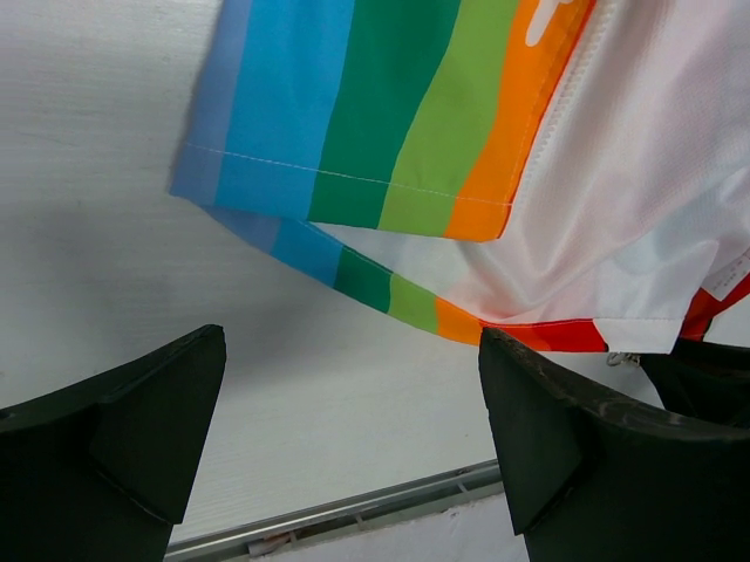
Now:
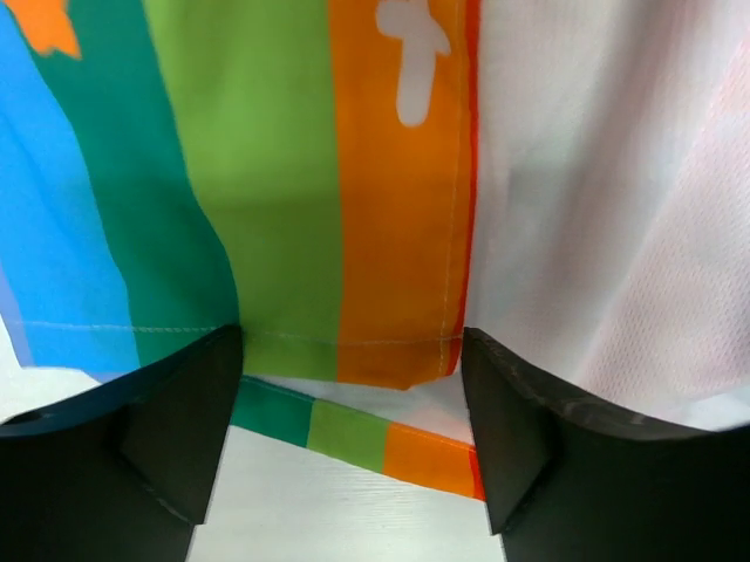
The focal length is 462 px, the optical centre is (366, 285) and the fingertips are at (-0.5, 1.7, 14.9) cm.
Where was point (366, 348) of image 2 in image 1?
[468, 204]
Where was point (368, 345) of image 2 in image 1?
[470, 201]
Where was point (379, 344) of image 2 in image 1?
[475, 201]
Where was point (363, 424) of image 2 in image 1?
[420, 296]
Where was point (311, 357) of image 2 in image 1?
[428, 212]
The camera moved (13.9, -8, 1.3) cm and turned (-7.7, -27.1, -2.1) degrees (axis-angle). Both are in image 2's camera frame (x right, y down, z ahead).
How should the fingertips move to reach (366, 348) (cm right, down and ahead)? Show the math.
In image 1: (468, 204)
Lens distortion: small
With the camera's turn undone = (468, 204) rotated by (7.7, 27.1, 2.1) degrees = (765, 115)
Disparity in x = 765 - 366 = 399 px
Pixels from centre = 765 - 366 = 399 px
Depth = (focal length * move right - pixels from centre * move ahead) / disparity = (462 * 13.9 - 399 * 1.3) / 399 = (6421.8 - 518.7) / 399 = 5903.1 / 399 = 14.8 cm
Right of the camera = (x - centre x) * depth / focal length = (366 - 366) * 14.8 / 462 = 0.0 cm
Down from the camera = (y - centre y) * depth / focal length = (348 - 285) * 14.8 / 462 = 2.0 cm
From the fingertips = (right, down, depth) - fingertips = (0.0, 2.0, 14.8) - (-0.5, 1.7, 14.9) = (0.5, 0.3, -0.1) cm
Between the fingers? yes
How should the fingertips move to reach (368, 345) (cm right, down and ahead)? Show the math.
In image 1: (470, 201)
Lens distortion: small
With the camera's turn undone = (470, 201) rotated by (7.7, 27.1, 2.1) degrees = (768, 110)
Disparity in x = 768 - 368 = 400 px
Pixels from centre = 768 - 366 = 402 px
Depth = (focal length * move right - pixels from centre * move ahead) / disparity = (462 * 13.9 - 402 * 1.3) / 400 = (6421.8 - 522.6) / 400 = 5899.2 / 400 = 14.7 cm
Right of the camera = (x - centre x) * depth / focal length = (368 - 366) * 14.7 / 462 = 0.1 cm
Down from the camera = (y - centre y) * depth / focal length = (345 - 285) * 14.7 / 462 = 1.9 cm
From the fingertips = (right, down, depth) - fingertips = (0.1, 1.9, 14.7) - (-0.5, 1.7, 14.9) = (0.6, 0.2, -0.2) cm
Between the fingers? yes
